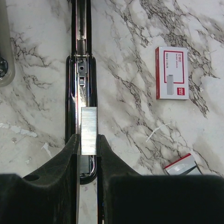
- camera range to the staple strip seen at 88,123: 15.4 cm
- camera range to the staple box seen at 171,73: 26.4 cm
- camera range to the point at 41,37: 25.4 cm
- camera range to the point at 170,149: 26.4 cm
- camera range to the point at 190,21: 28.8 cm
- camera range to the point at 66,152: 10.3 cm
